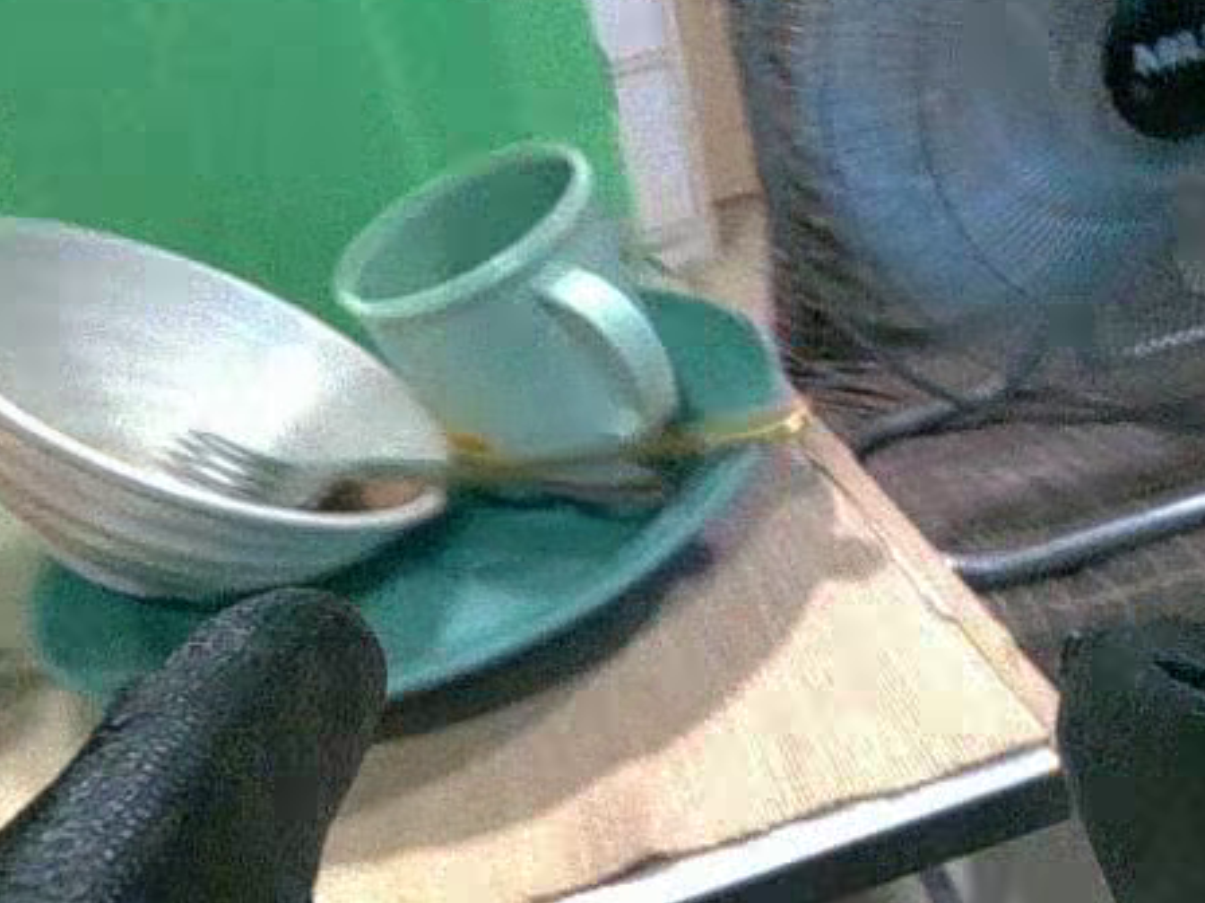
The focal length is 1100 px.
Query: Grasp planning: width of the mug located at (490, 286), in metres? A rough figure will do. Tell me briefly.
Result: Around 0.07 meters, I'd say.
